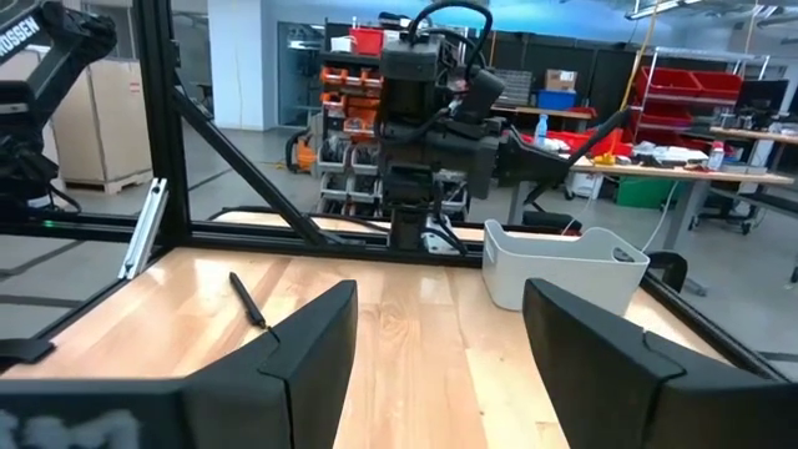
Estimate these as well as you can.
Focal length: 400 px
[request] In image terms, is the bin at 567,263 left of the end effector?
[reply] no
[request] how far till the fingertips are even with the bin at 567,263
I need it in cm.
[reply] 34.7 centimeters
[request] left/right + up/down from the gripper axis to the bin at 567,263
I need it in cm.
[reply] 19.2 centimeters to the right, 15.9 centimeters down
